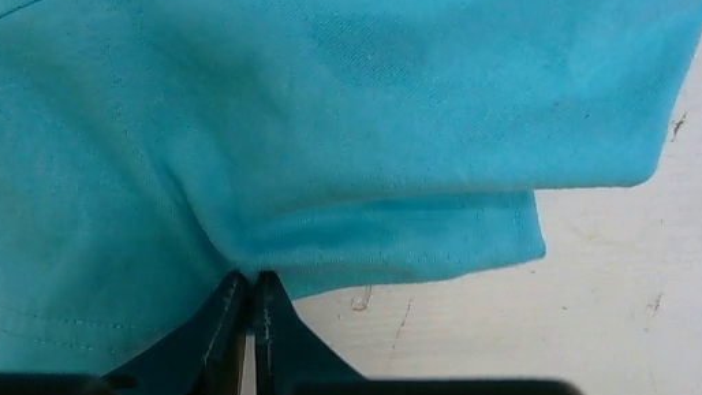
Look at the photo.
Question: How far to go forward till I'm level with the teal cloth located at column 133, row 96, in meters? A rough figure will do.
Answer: 0.02

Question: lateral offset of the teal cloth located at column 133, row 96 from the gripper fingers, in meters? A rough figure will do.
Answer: 0.03 to the left

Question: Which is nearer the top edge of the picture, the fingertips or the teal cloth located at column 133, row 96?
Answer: the teal cloth located at column 133, row 96

